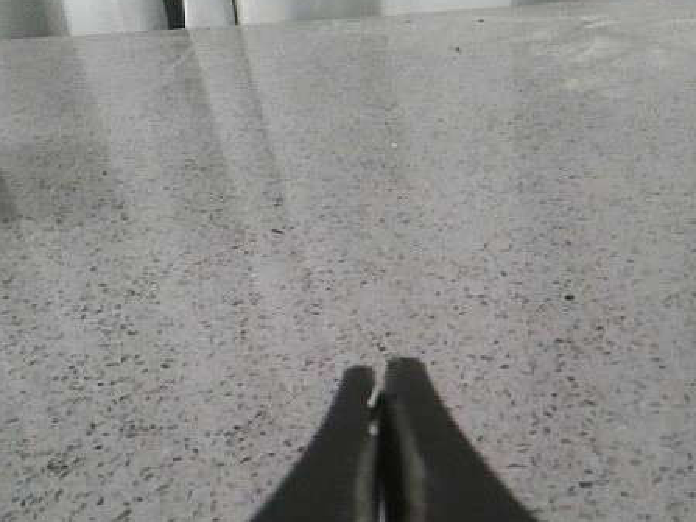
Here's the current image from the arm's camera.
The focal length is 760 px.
[request] Report the depth value at the surface at column 35, row 278. (Unit: mm) Roughly is fine. Just the number.
[reply] 315
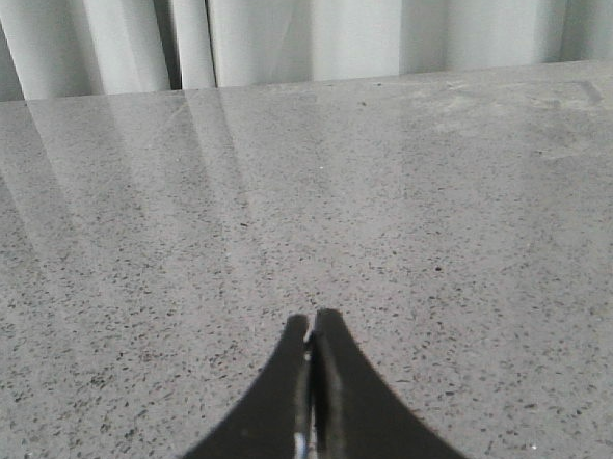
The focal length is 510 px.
[request] Report the depth value at the surface at column 171, row 278. (Unit: mm) Roughly is fine. Just the number.
[reply] 282
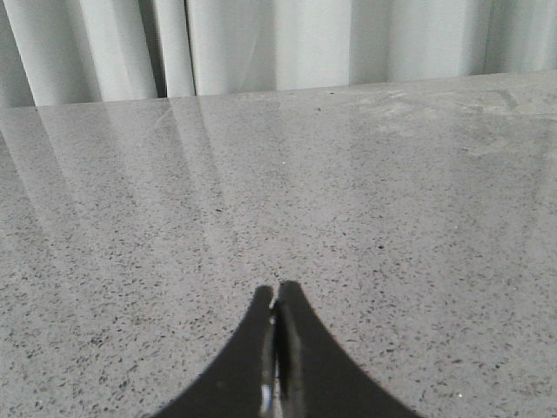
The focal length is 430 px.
[request] Report the depth value at the surface at column 299, row 64. (Unit: mm) Roughly is fine. Just the number.
[reply] 630
